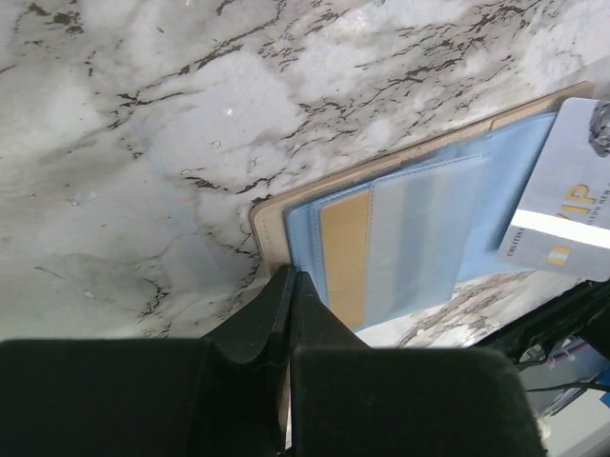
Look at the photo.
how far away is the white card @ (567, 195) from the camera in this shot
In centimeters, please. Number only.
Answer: 17.2
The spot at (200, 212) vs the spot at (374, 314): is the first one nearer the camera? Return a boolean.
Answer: true
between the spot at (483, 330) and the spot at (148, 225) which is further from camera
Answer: spot at (483, 330)
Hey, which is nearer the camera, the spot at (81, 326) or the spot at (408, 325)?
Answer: spot at (81, 326)
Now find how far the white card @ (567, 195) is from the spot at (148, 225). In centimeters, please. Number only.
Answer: 18.0
